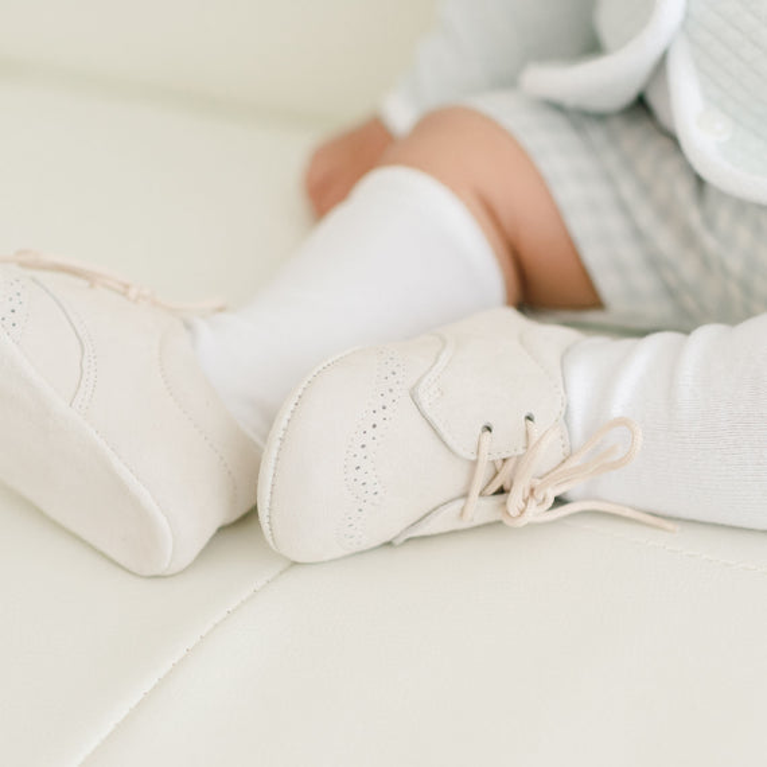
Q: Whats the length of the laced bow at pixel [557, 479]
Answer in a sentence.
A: The span of the laced bow at pixel [557, 479] along its longest direction is 5.4 cm.
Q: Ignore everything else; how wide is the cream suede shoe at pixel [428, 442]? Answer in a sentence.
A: The cream suede shoe at pixel [428, 442] measures 4.8 cm across.
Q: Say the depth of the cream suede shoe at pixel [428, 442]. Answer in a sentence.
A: The cream suede shoe at pixel [428, 442] appears at a camera distance of 38.6 cm.
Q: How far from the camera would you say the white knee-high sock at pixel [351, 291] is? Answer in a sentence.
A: The picture puts the white knee-high sock at pixel [351, 291] at a depth of 44.4 cm.
